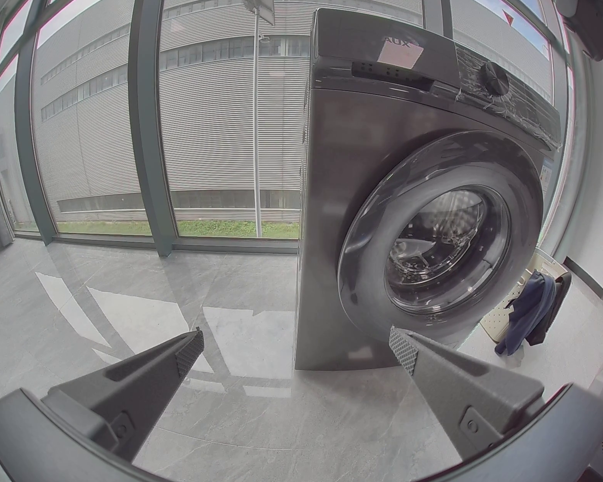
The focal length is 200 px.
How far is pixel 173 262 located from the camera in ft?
3.327

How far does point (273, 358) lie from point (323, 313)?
0.334 meters

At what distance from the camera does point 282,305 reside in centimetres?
82.1

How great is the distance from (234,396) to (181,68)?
138.9cm

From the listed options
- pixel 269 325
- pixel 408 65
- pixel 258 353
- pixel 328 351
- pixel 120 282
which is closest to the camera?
pixel 408 65

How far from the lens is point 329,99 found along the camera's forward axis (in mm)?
223

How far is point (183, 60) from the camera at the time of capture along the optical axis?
665 millimetres

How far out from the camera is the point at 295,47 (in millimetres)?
681

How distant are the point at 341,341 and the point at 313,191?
38.3 cm

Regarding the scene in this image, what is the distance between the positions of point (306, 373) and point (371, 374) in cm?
21.1

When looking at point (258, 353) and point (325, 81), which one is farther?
point (258, 353)

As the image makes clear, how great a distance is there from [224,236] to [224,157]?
0.478 metres

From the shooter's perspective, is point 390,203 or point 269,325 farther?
point 269,325

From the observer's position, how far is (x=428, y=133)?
23.9cm

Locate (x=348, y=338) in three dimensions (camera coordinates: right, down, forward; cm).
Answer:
(11.7, 24.3, 46.8)

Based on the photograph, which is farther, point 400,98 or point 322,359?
point 322,359

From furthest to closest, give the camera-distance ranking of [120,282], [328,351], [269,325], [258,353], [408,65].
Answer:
[120,282] → [269,325] → [258,353] → [328,351] → [408,65]

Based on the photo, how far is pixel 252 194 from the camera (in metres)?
1.052

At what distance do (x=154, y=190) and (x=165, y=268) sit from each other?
1.405ft

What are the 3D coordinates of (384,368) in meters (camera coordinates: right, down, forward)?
(0.279, 0.425, 0.581)

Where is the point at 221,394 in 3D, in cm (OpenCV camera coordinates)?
(-23.0, 45.9, 48.0)

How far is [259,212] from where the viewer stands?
1107mm

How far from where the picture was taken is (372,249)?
12.02 inches
